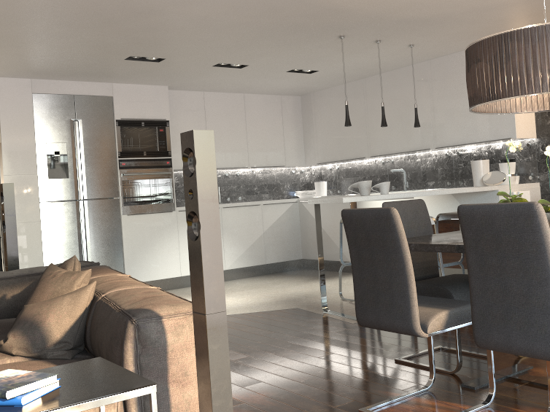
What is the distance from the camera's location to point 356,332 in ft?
15.6

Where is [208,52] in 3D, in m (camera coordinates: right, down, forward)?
(-0.64, -1.50, 6.33)

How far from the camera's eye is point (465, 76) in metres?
6.84

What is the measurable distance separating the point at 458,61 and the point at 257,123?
3.11m

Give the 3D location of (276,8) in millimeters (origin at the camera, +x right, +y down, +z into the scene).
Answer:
(16, -1531, 4944)

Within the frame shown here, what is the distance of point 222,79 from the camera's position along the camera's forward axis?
779cm

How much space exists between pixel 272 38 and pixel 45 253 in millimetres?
3451

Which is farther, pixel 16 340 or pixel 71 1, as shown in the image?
pixel 71 1

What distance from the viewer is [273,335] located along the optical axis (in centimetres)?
488

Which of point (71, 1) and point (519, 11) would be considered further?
point (519, 11)

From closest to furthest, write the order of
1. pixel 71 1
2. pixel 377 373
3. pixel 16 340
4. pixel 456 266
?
pixel 16 340 → pixel 377 373 → pixel 71 1 → pixel 456 266

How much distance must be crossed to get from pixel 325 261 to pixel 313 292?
185cm

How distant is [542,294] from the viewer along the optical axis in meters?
2.15

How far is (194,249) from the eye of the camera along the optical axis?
6.82 feet

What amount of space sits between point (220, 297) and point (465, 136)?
17.8 ft

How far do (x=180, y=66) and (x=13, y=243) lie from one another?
296 centimetres

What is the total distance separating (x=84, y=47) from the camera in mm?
5888

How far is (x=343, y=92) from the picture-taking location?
28.2 ft

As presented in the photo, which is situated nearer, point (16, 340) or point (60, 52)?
point (16, 340)

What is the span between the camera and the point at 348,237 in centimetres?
297

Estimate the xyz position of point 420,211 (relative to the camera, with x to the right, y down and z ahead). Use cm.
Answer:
(92, 4, 401)

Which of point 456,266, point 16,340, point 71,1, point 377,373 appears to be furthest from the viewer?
point 456,266

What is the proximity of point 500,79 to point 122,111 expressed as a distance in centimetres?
561
